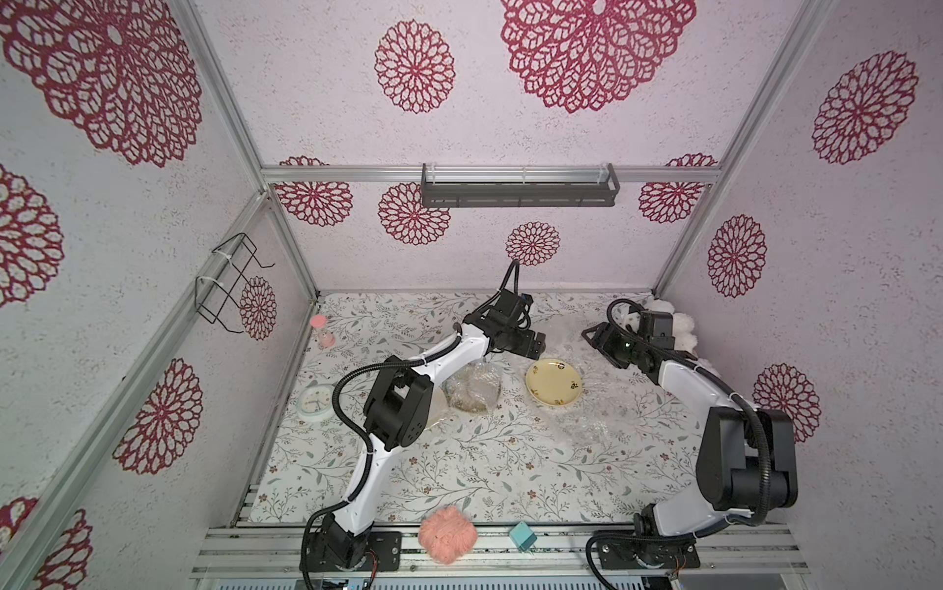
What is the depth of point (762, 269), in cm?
85.4
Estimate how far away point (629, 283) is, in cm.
126.6
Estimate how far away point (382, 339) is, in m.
1.114
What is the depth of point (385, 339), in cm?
111.5
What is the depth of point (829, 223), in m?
0.694
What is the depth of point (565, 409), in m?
0.964
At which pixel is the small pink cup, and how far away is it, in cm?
(327, 340), 108.9 cm
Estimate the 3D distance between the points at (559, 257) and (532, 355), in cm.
45.1
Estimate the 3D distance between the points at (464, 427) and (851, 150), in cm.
94.2
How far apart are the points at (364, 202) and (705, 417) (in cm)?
93.7
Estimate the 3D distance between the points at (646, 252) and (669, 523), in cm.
81.0
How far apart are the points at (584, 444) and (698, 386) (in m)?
0.399
